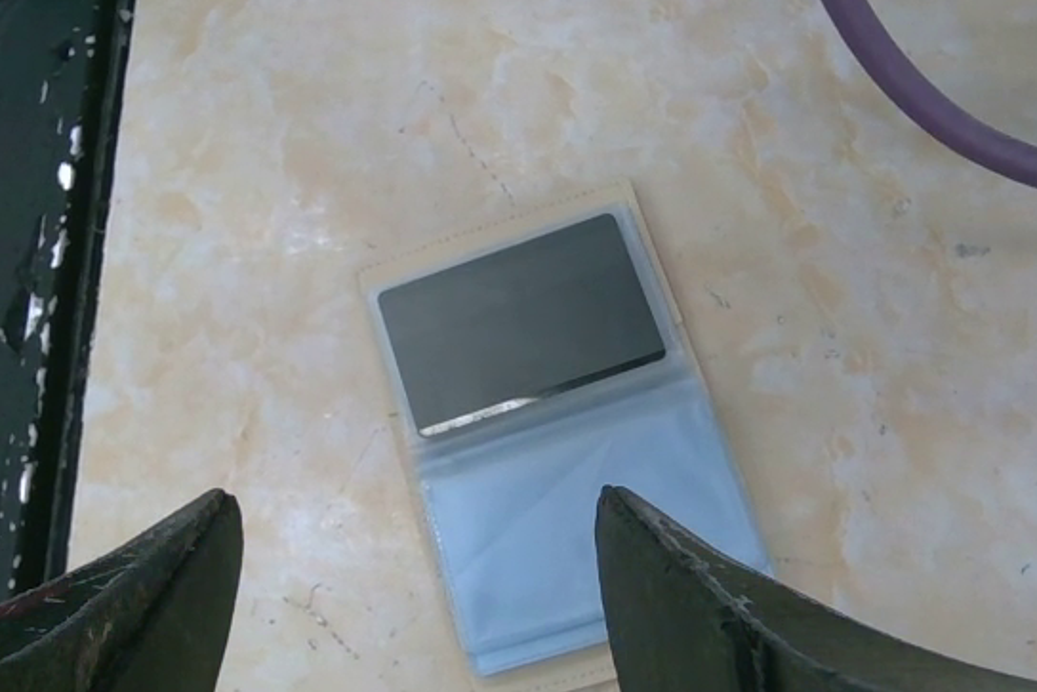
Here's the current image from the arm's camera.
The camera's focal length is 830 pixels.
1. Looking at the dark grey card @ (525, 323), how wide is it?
5.3 centimeters
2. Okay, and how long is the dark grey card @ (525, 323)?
8.5 centimeters
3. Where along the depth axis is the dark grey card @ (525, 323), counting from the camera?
27.6 centimeters
